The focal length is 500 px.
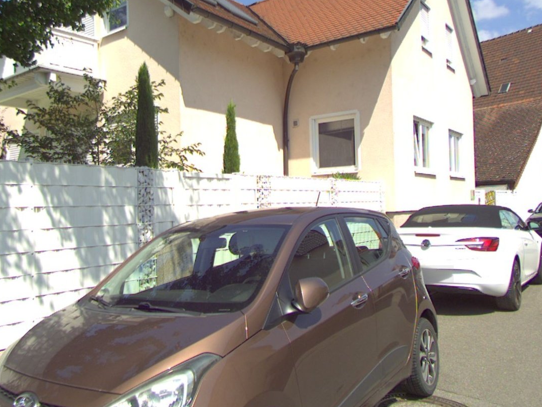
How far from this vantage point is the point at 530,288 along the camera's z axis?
9.30 m

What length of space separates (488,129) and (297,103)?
1635 cm

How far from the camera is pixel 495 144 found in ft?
80.2

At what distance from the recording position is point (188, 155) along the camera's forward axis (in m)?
9.97

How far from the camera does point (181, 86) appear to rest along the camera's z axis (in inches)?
388

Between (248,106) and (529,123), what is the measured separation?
702 inches

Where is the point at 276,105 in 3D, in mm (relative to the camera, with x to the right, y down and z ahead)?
(113, -2395, 12835)

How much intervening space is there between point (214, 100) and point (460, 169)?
9647 millimetres

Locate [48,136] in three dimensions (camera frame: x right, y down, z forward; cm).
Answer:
(-342, -100, 723)

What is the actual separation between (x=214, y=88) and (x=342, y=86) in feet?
10.9

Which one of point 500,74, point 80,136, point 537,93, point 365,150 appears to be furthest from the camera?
point 500,74

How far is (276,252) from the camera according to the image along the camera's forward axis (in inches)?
187

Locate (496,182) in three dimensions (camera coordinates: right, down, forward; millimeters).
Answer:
(8931, -834, 21898)

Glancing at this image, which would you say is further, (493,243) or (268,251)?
(493,243)

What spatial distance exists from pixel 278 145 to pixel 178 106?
3.73 m

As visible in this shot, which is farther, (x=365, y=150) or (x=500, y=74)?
(x=500, y=74)

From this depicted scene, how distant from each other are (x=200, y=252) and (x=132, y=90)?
24.2ft

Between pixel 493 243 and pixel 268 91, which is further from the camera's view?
pixel 268 91

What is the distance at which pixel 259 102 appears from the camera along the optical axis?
40.0 feet

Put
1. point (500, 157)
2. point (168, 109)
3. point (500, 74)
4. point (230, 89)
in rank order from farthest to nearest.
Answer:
point (500, 74) > point (500, 157) > point (230, 89) > point (168, 109)

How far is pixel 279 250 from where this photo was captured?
4630 millimetres

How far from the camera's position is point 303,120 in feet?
42.2

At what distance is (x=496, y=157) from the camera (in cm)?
2345
